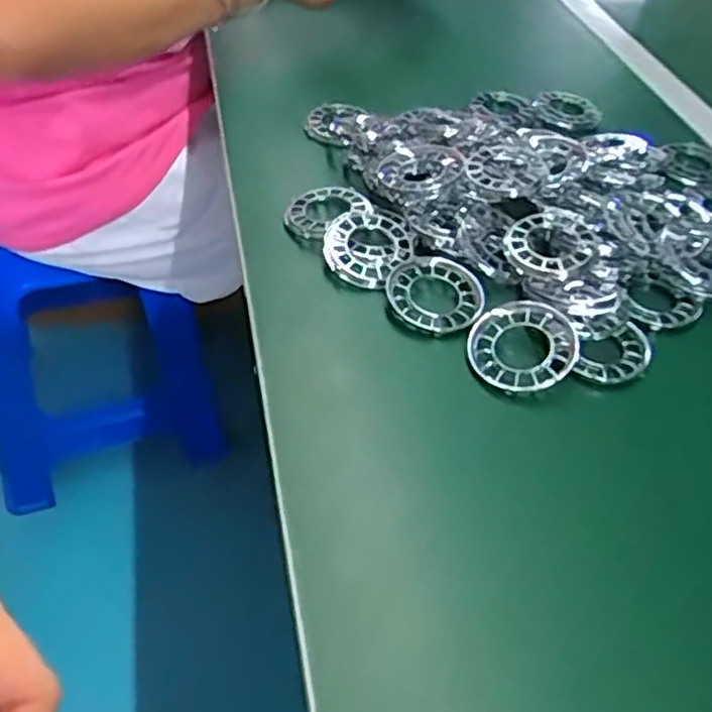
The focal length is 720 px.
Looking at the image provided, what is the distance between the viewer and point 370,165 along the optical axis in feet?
1.708

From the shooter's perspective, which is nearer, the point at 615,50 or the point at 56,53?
the point at 56,53

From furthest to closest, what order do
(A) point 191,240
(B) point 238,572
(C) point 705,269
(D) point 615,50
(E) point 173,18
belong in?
(B) point 238,572
(A) point 191,240
(D) point 615,50
(E) point 173,18
(C) point 705,269

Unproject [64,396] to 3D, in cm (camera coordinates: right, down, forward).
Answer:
(-48.4, 6.8, 119.4)

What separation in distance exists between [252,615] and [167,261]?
592mm

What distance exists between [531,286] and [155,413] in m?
0.887

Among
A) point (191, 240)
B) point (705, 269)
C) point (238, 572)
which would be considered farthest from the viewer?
point (238, 572)

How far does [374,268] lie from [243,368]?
738 mm

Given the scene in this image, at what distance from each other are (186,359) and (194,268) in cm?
32.1

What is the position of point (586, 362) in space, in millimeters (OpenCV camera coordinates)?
(129, 4, 403)

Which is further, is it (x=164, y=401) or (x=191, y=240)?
(x=164, y=401)

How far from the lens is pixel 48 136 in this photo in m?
0.733

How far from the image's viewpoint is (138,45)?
1.765ft

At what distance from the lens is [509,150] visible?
1.734 ft

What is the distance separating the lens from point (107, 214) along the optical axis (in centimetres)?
78.9

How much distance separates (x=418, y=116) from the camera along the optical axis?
571 mm

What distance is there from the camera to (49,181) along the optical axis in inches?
29.71

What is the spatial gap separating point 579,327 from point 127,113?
22.15 inches

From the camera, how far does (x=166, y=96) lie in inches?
30.83

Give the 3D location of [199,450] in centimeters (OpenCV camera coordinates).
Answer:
(-26.0, 15.7, 119.5)

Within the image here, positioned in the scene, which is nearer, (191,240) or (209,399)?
(191,240)

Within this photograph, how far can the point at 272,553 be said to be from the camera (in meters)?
1.151

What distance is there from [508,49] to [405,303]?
561 mm
